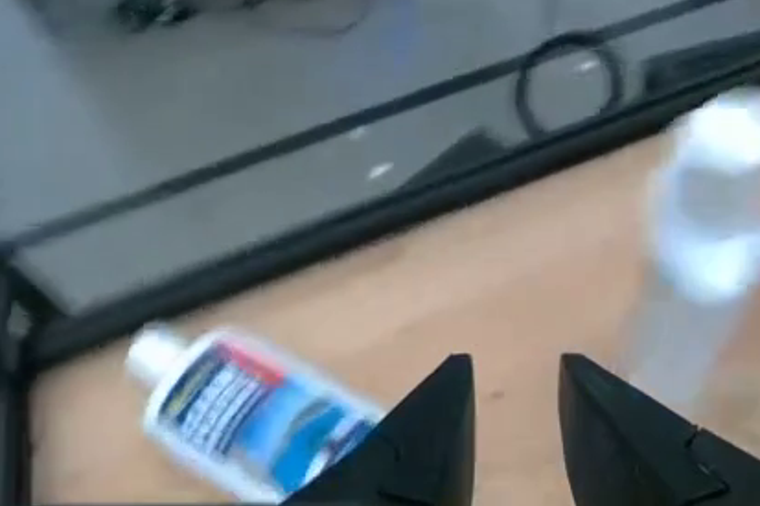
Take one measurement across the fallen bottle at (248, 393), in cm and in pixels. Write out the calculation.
Real size ≈ 7.1 cm
Edge pixels: (201, 475), (276, 346)
Size in pixels = √((276 - 201)² + (475 - 346)²) = 149 px
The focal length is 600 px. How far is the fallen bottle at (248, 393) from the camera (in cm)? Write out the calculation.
Distance from the camera = focal length · real size / size in pixels = 600 · 7.1 / 149 = 28.6 cm
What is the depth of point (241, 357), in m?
0.303
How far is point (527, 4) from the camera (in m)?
2.104
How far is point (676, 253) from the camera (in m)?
0.178
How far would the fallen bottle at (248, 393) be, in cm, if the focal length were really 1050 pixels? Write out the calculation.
Distance from the camera = focal length · real size / size in pixels = 1050 · 7.1 / 149 = 50.0 cm
